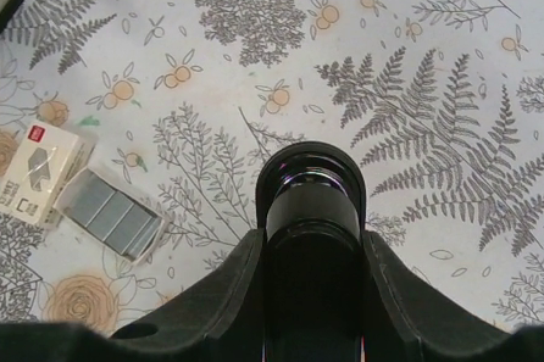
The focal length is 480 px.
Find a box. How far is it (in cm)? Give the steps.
Position in the image: (50, 155)
Edge pixels: (20, 220), (63, 131)
Apparent span = sqrt((63 - 20)^2 + (220 - 131)^2) = 99 px
Actual span ≈ 5.3 cm
Distance from the camera = focal length * actual span / apparent span = 480 * 5.3 / 99 = 25.7 cm
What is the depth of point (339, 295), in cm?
12.3
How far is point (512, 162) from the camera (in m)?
0.273
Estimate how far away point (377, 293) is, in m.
0.095
